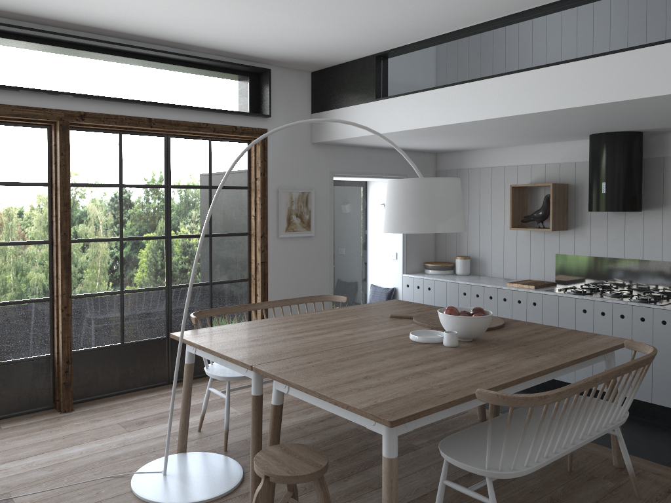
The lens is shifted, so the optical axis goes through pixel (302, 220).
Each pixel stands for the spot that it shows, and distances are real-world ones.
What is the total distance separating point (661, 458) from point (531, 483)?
4.18ft

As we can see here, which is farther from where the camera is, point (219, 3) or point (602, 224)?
point (602, 224)

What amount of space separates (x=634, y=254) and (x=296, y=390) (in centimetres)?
389

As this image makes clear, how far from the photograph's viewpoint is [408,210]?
119 inches

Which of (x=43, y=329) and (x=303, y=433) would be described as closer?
(x=303, y=433)

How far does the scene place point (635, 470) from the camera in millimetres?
3350

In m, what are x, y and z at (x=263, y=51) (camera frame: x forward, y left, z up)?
(4.90, 0.33, 1.43)

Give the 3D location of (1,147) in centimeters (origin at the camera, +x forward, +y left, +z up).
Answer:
(415, 215, 52)

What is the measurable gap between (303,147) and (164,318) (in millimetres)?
2081

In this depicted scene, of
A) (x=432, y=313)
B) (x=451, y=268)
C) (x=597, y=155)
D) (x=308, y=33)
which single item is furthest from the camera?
(x=451, y=268)

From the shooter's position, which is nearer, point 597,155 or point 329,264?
point 597,155

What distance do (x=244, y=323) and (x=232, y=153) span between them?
6.46ft

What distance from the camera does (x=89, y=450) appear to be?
12.0ft

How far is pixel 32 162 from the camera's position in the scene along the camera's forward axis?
4277mm

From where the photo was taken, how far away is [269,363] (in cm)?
290

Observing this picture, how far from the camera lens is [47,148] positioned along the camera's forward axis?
4.34 m

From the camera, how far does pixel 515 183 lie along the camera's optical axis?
6.06 meters

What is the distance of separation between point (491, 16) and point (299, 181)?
2337mm

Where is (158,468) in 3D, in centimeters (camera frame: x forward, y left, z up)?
(337, 83, -144)

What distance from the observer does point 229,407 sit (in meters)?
3.67

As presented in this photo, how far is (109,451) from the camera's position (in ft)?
11.9

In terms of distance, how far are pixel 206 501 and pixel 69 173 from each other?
100 inches

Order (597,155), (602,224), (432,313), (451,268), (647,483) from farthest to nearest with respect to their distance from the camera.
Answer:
(451,268)
(602,224)
(597,155)
(432,313)
(647,483)
